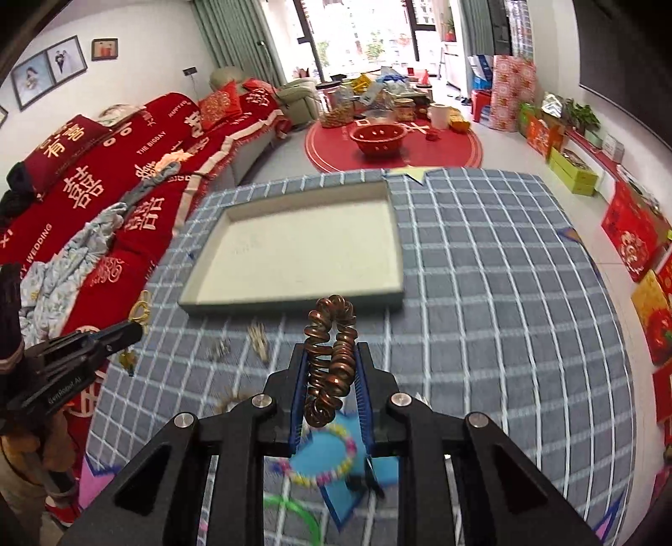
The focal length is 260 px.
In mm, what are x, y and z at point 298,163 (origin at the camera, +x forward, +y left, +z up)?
(1797, 232, 940)

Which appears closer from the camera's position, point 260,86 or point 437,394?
point 437,394

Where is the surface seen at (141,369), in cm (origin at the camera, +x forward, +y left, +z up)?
(29.9, 28.1, -12.4)

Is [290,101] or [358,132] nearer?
[358,132]

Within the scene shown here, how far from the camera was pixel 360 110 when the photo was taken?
1.02m

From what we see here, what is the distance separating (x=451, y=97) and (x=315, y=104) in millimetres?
2008

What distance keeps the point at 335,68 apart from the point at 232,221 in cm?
456.9

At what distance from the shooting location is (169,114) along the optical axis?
143.6cm

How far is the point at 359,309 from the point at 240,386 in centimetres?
15.7

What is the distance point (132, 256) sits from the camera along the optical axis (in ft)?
2.57

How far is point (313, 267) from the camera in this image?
33.3cm

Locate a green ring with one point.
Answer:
(294, 513)

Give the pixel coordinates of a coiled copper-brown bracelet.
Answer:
[332, 357]

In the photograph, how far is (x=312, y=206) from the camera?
418 millimetres

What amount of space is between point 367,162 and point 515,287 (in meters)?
0.62

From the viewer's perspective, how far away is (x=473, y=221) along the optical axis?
327 mm

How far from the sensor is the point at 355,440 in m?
0.20

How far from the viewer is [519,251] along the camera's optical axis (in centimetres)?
27.7

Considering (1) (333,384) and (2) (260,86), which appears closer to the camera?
(1) (333,384)
